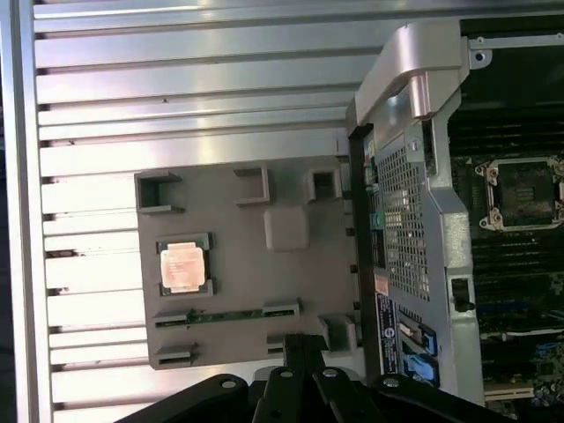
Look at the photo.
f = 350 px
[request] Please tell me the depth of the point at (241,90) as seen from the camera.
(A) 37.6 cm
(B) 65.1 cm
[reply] A
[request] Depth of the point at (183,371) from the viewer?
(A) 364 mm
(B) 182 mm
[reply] A
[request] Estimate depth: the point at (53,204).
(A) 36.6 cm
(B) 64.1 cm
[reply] A
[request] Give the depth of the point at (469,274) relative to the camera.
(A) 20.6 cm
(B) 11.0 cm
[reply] A
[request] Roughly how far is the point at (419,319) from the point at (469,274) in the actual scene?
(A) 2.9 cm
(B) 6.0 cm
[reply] B
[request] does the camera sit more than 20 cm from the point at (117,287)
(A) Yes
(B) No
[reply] A
